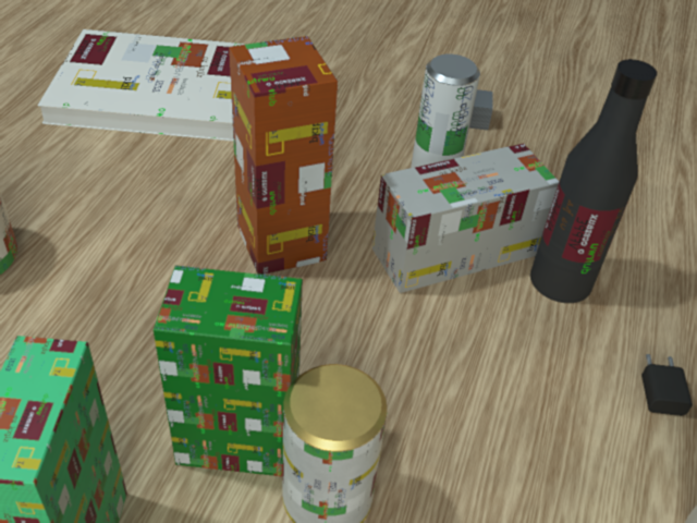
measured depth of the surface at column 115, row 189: 82.5 cm
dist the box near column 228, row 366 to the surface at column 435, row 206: 26.0 cm
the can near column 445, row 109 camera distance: 78.5 cm
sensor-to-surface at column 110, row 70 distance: 93.5 cm
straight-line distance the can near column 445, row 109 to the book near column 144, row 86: 35.6 cm
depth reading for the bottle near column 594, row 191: 65.8 cm
